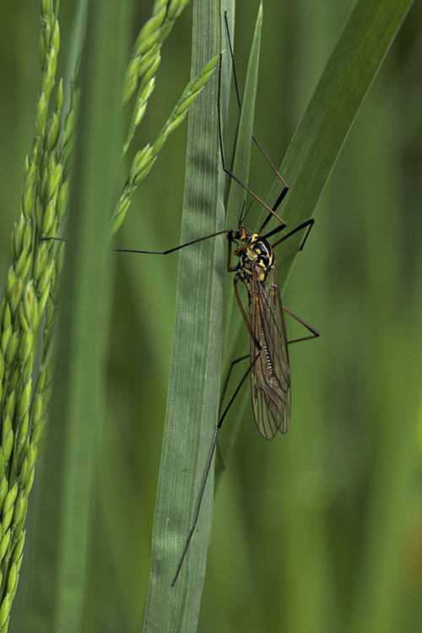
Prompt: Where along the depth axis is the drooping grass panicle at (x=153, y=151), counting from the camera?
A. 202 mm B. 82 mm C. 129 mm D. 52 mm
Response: D. 52 mm

